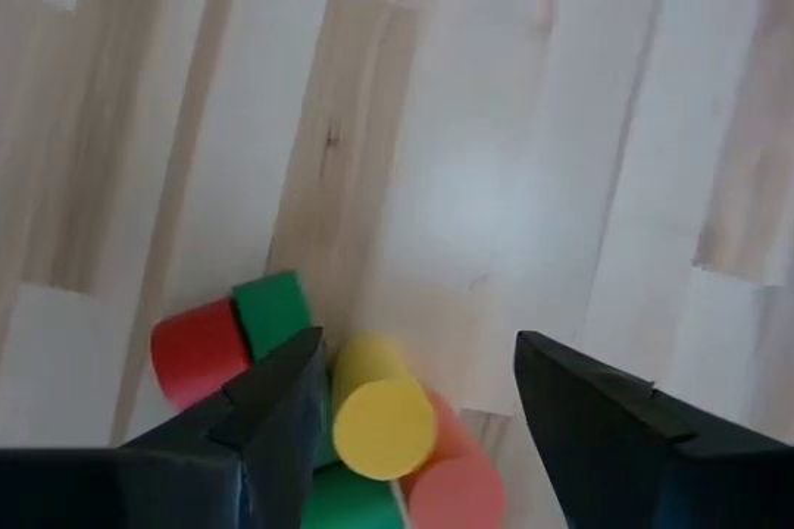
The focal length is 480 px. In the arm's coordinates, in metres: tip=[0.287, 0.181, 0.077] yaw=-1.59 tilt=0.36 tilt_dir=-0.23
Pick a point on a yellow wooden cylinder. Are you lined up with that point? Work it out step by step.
Yellow wooden cylinder: pixel (387, 419)
Where the gripper would land: (388, 310)
Gap right in the picture ≈ -0.006 m
Gap up in the picture ≈ -0.025 m
Picture right, in the arm's axes = (cos(yaw), sin(yaw)) = (cos(-1.59), sin(-1.59)) = (-0.019, -1.000)
Picture up, in the arm's axes = (-sin(yaw), cos(yaw)) = (1.000, -0.019)
Move = gap right × picture right + gap up × picture up = -0.006 × (-0.019, -1.000) + (-0.025) × (1.000, -0.019) = (-0.025, 0.006) m
New position = tip + move = (0.287, 0.181) + (-0.025, 0.006) = (0.262, 0.187) m
Length of the move = √((-0.025)² + 0.006²) = 0.026 m
Lined up (within 0.02 m)? 0.026 ≥ 0.02, so no
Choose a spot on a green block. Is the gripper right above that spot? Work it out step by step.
Green block: pixel (350, 501)
Where the gripper would land: (388, 310)
Gap right in the picture ≈ -0.016 m
Gap up in the picture ≈ -0.066 m
Picture right, in the arm's axes = (cos(yaw), sin(yaw)) = (cos(-1.59), sin(-1.59)) = (-0.019, -1.000)
Picture up, in the arm's axes = (-sin(yaw), cos(yaw)) = (1.000, -0.019)
Move = gap right × picture right + gap up × picture up = -0.016 × (-0.019, -1.000) + (-0.066) × (1.000, -0.019) = (-0.066, 0.017) m
New position = tip + move = (0.287, 0.181) + (-0.066, 0.017) = (0.221, 0.198) m
Length of the move = √((-0.066)² + 0.017²) = 0.068 m
Lined up (within 0.02 m)? 0.068 ≥ 0.02, so no
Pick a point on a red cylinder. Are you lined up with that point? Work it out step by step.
Red cylinder: pixel (197, 343)
Where the gripper would land: (388, 310)
Gap right in the picture ≈ -0.069 m
Gap up in the picture ≈ -0.009 m
Picture right, in the arm's axes = (cos(yaw), sin(yaw)) = (cos(-1.59), sin(-1.59)) = (-0.019, -1.000)
Picture up, in the arm's axes = (-sin(yaw), cos(yaw)) = (1.000, -0.019)
Move = gap right × picture right + gap up × picture up = -0.069 × (-0.019, -1.000) + (-0.009) × (1.000, -0.019) = (-0.008, 0.069) m
New position = tip + move = (0.287, 0.181) + (-0.008, 0.069) = (0.279, 0.250) m
Length of the move = √((-0.008)² + 0.069²) = 0.069 m
Lined up (within 0.02 m)? 0.069 ≥ 0.02, so no
